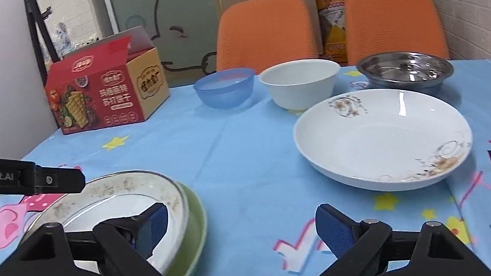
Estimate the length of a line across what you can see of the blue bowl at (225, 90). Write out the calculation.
Physical size ≈ 8.4 cm
Edges: (198, 95), (253, 83)
Size in the image = √((253 − 198)² + (95 − 83)²) = 56 px
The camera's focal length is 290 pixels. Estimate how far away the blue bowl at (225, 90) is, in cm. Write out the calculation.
Distance from the camera = focal length × physical size ÷ size in the image = 290 × 8.4 ÷ 56 = 43.5 cm
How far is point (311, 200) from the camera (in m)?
0.226
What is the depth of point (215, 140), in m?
0.354
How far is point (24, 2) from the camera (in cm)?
55.8
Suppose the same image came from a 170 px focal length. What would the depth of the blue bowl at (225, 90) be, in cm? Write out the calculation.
Distance from the camera = focal length × physical size ÷ size in the image = 170 × 8.4 ÷ 56 = 25.5 cm
